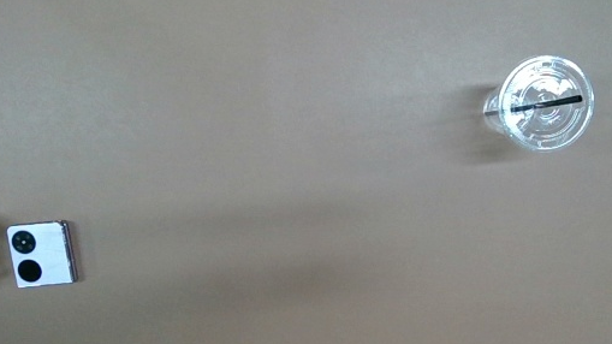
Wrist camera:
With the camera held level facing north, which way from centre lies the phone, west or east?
west

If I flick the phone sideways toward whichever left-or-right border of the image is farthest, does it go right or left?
right

